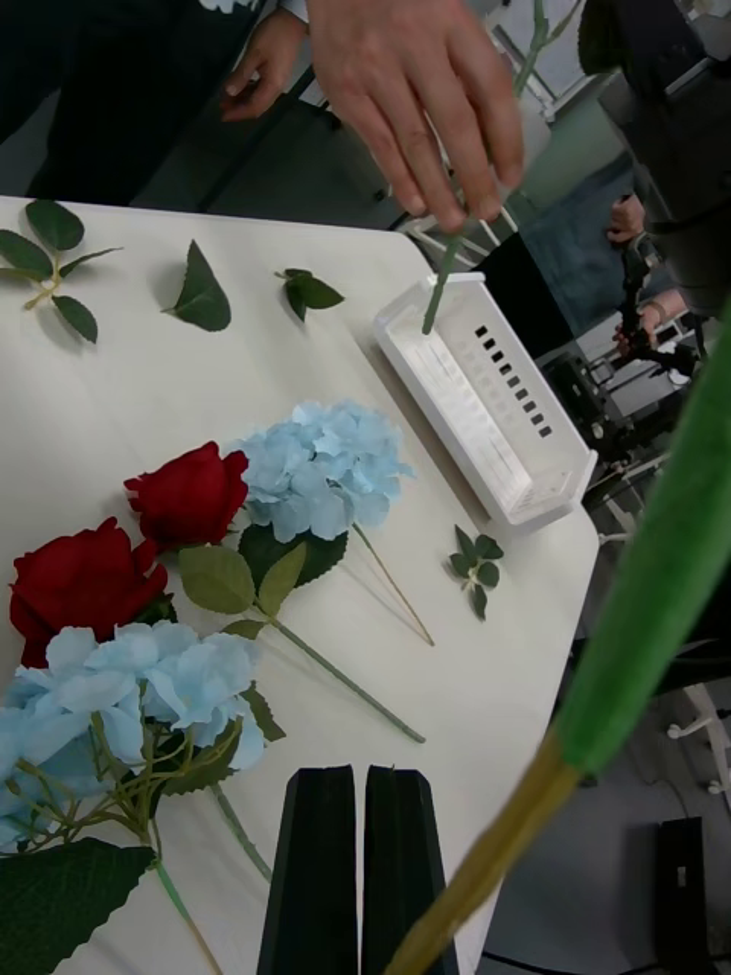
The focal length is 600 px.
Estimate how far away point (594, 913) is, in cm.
189.9
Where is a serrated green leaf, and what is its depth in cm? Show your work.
Position in the image: (209, 576)
Endpoints: (213, 546), (219, 611)
Size in the image = √((219 - 213)² + (611 - 546)²) = 65 px
Actual size ≈ 4.5 cm
Depth = focal length · actual size / size in the image = 600 · 4.5 / 65 = 41.5 cm
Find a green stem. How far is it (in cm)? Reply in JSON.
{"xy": [235, 824], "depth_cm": 37.0}
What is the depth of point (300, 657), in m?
0.484
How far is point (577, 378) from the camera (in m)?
4.483
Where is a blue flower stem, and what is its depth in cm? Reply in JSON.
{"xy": [369, 546], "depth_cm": 61.7}
